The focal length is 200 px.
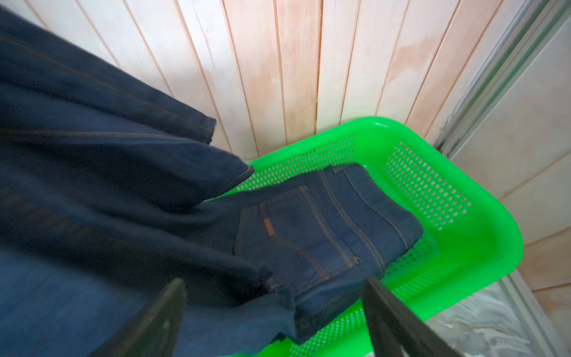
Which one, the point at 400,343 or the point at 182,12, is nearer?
the point at 400,343

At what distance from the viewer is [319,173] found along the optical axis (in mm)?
387

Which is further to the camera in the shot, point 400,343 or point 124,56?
point 124,56

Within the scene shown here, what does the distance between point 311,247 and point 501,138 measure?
0.374m

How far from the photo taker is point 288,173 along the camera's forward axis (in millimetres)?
382

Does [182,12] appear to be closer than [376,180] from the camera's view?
Yes

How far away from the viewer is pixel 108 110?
0.133 metres

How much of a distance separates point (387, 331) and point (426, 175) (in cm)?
31.1

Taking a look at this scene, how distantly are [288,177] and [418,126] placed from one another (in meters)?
0.296

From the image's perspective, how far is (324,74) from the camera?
0.346 meters

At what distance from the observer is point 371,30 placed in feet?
0.973

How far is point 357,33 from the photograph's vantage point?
30.0cm

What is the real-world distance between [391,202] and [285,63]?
10.77 inches

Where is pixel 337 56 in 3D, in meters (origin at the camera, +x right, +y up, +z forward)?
(0.106, 0.181, 0.324)

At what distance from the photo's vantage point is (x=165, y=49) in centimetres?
32.3

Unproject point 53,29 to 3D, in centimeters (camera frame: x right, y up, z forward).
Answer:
(-33.3, 20.9, 30.4)

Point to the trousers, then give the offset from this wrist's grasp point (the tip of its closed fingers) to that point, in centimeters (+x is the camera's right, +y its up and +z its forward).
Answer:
(324, 229), offset (8.6, -3.1, 22.7)

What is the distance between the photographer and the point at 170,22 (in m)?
0.297
